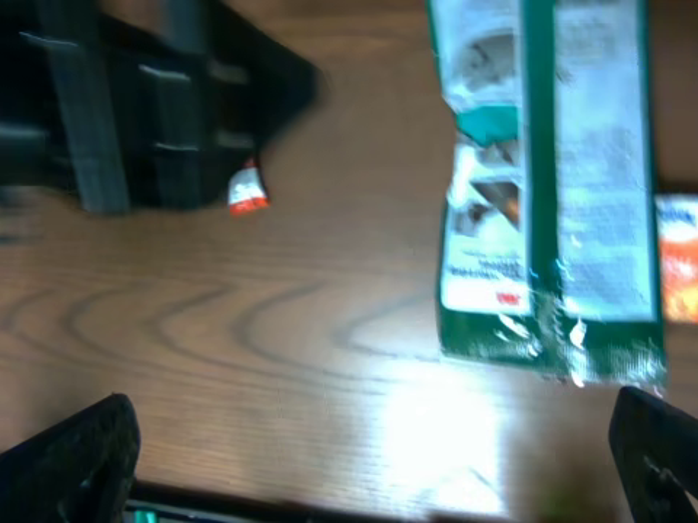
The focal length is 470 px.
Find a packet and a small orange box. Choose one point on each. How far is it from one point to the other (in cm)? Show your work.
Packet: at (548, 288), depth ≈ 29.3 cm
Small orange box: at (687, 212), depth ≈ 27.7 cm
Offset across the image ≈ 8.9 cm
Depth offset = 29.3 - 27.7 = 1.6 cm
Distance = sqrt(offset across the image^2 + depth offset^2) = sqrt(8.9^2 + 1.6^2) = 9.0 cm
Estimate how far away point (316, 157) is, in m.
0.38
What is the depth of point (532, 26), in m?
0.30
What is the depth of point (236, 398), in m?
0.43
